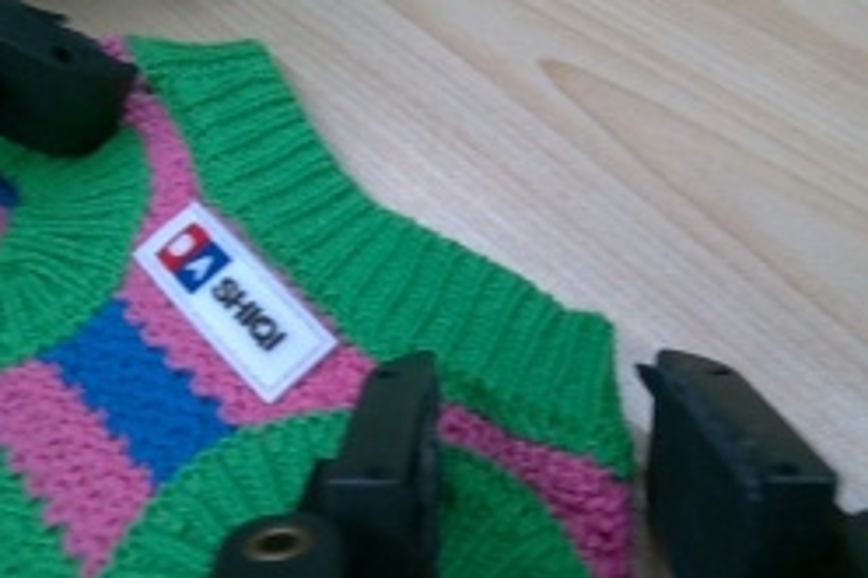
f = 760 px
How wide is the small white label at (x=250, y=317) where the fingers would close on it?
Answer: 1.3 centimeters
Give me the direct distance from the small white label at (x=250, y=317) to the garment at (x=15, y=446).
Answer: 3.5 centimeters
